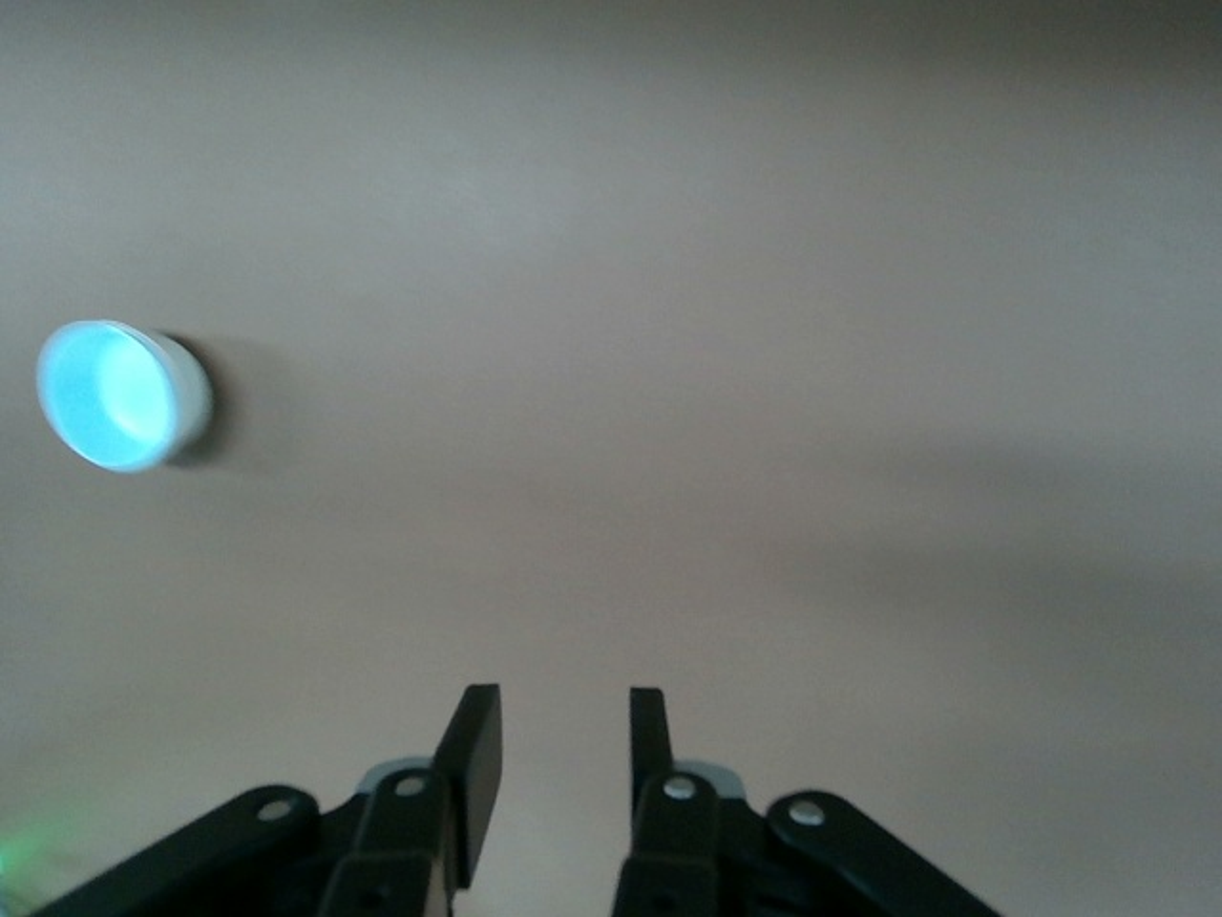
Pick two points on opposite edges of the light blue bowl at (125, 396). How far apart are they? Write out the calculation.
Real size ≈ 14.0 cm
Opposite edges: (39, 396), (210, 396)
Size in pixels = 210 - 39 = 171 px
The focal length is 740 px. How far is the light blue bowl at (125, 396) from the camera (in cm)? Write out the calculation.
Distance from the camera = focal length * real size / size in pixels = 740 * 14.0 / 171 = 60.6 cm
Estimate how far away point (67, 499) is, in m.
0.708
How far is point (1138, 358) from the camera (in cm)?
51.6
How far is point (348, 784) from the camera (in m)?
0.720
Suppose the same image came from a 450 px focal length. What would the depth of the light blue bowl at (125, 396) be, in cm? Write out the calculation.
Distance from the camera = focal length * real size / size in pixels = 450 * 14.0 / 171 = 36.8 cm
